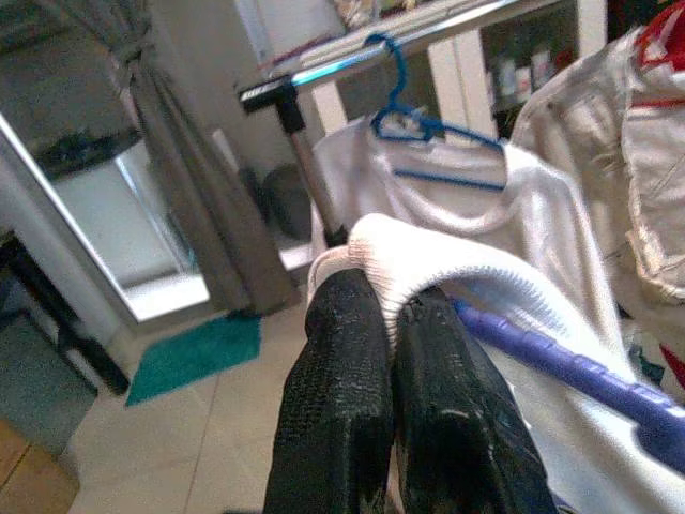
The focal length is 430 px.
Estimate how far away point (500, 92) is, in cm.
110.3
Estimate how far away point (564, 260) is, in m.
0.432
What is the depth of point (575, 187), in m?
0.403
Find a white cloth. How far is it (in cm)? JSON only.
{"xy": [536, 220], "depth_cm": 42.2}
